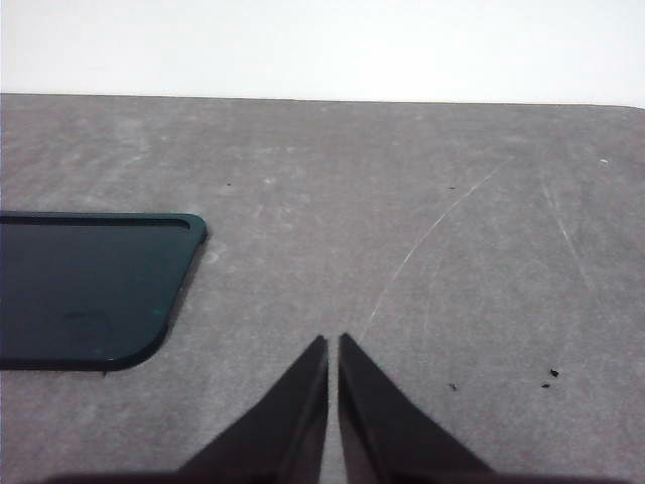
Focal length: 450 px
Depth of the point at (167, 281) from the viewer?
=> 0.317 m or so.
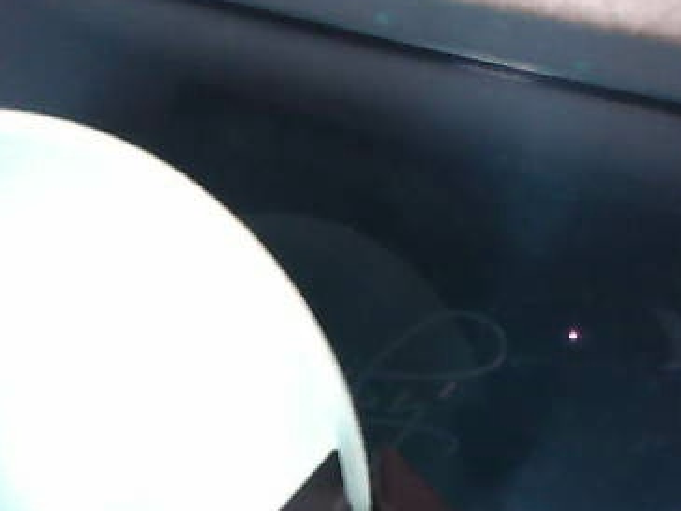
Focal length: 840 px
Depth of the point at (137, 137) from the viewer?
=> 0.180 m or so.
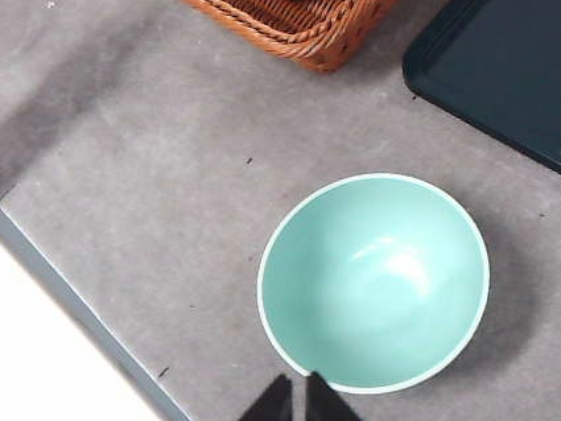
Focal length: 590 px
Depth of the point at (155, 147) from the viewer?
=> 0.468 m or so.
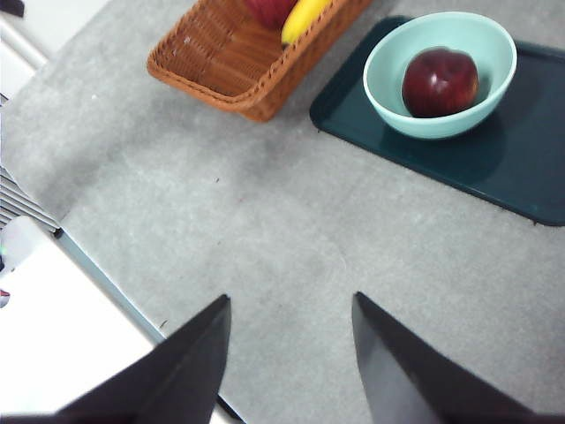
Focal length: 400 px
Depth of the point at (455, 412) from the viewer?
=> 0.066 m or so.
